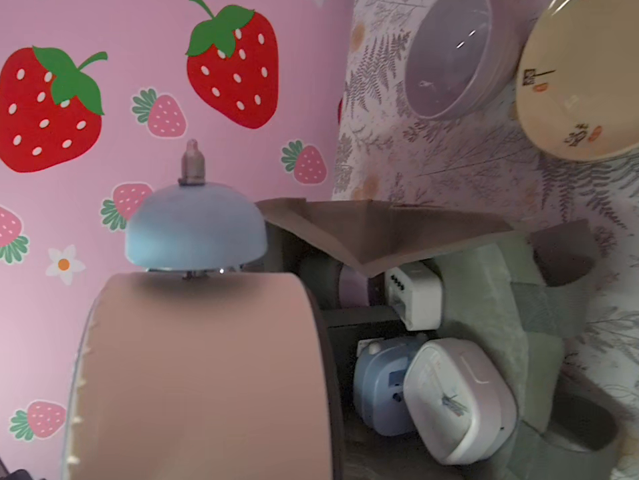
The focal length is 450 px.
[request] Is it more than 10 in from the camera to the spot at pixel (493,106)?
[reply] yes
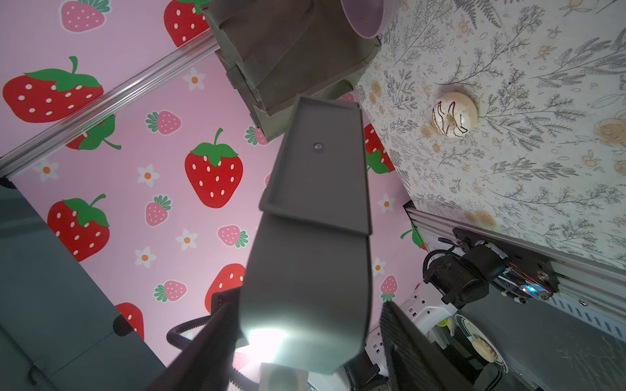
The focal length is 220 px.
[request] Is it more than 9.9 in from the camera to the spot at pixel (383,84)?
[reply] yes
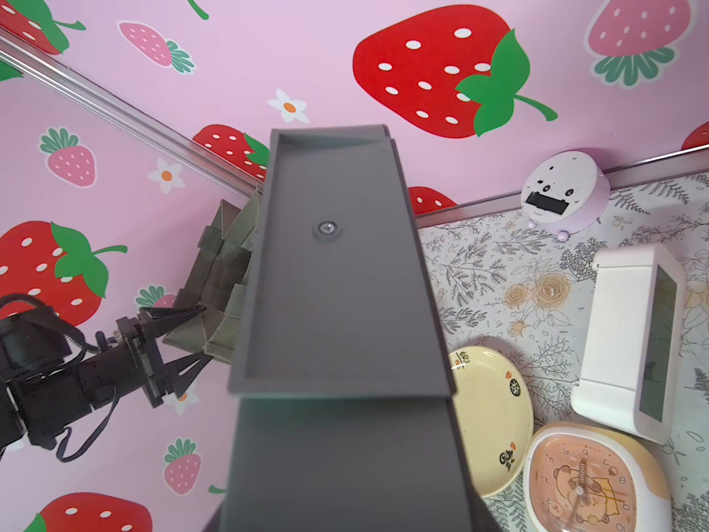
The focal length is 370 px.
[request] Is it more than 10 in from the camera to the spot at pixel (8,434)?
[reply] yes
